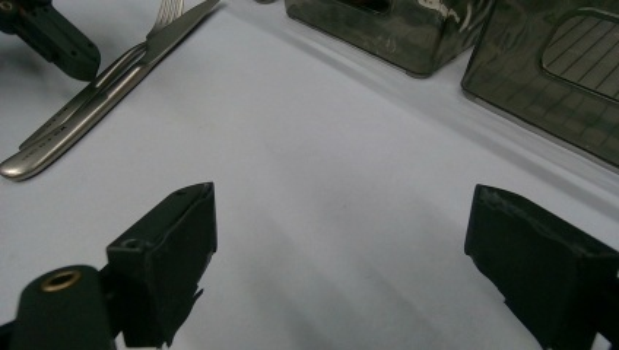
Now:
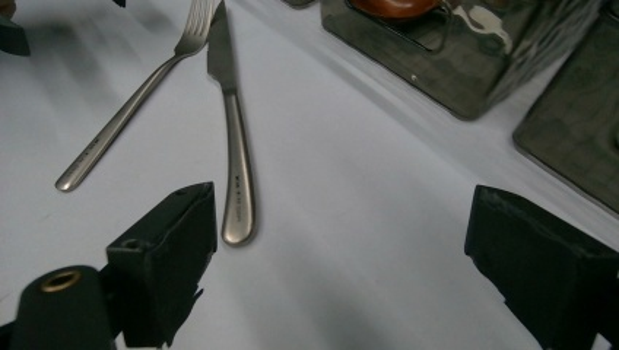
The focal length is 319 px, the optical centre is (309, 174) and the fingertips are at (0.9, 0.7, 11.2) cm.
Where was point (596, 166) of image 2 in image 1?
[534, 102]
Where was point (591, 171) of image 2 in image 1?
[530, 106]
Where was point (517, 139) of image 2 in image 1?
[465, 86]
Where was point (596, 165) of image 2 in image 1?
[534, 101]
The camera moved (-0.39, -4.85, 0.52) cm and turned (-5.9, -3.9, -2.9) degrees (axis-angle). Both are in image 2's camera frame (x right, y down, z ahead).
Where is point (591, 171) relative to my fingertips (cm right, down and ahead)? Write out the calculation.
Match in image 1: (530, 106)
Lens distortion: small
Without the rotation = (530, 106) rotated by (5.9, 3.9, 2.9) degrees = (575, 79)
Shift in y = 79 - 171 = -92 px
Pixels from centre = 79 - 174 = -95 px
Depth = (focal length × move down - pixels from centre × move ahead) / shift = (319 × (-4.85) - (-95) × 0.52) / (-92) = (-1547.15 - (-49.4)) / (-92) = -1497.75 / (-92) = 16.3 cm
Right of the camera ≈ 14.6 cm
Down from the camera ≈ -0.2 cm
From the fingertips = (right, down, depth) - fingertips = (14.6, -0.2, 16.3) - (0.9, 0.7, 11.2) = (13.7, -0.9, 5.1) cm
Between the fingers? no
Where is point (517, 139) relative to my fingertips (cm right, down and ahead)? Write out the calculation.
Match in image 1: (465, 86)
Lens distortion: small
Without the rotation = (465, 86) rotated by (5.9, 3.9, 2.9) degrees = (504, 55)
Shift in y = 55 - 139 = -84 px
Pixels from centre = 55 - 174 = -119 px
Depth = (focal length × move down - pixels from centre × move ahead) / shift = (319 × (-4.85) - (-119) × 0.52) / (-84) = (-1547.15 - (-61.88)) / (-84) = -1485.27 / (-84) = 17.7 cm
Right of the camera ≈ 11.7 cm
Down from the camera ≈ -2.0 cm
From the fingertips = (right, down, depth) - fingertips = (11.7, -2.0, 17.7) - (0.9, 0.7, 11.2) = (10.8, -2.7, 6.5) cm
Between the fingers? no
